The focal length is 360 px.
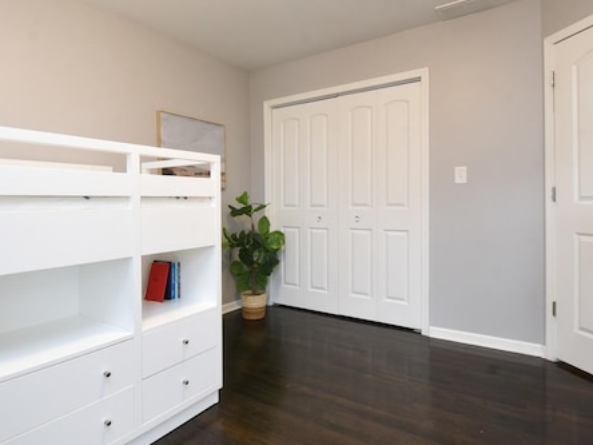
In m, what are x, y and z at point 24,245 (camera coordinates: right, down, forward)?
(-0.91, 0.07, 1.16)

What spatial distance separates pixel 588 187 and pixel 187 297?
2379 mm

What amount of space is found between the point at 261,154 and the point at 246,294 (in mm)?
1384

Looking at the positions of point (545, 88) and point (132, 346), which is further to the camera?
point (545, 88)

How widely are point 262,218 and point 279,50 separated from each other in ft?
4.93

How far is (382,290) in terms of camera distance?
3.12 meters

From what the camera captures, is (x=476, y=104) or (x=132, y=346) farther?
(x=476, y=104)

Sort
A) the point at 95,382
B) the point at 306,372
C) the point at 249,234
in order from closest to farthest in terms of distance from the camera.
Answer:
the point at 95,382
the point at 306,372
the point at 249,234

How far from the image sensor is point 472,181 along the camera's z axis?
2694mm

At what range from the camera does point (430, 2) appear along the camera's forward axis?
95.3 inches

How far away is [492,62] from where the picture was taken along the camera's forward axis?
2566 mm

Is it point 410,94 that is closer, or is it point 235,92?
point 410,94

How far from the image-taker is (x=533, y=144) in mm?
2481

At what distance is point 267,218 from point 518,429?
233 cm

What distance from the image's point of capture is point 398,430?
1.72 metres

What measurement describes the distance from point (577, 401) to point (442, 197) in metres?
1.40

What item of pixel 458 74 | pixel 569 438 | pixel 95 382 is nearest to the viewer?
pixel 95 382

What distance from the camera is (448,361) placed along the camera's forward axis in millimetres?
2470

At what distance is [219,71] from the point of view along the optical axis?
3.29m

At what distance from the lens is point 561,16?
89.7 inches

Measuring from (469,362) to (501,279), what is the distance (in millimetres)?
618

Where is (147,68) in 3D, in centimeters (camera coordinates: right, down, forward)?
(-113, -117, 263)

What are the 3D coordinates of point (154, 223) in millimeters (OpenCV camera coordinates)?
(-637, 3, 1578)
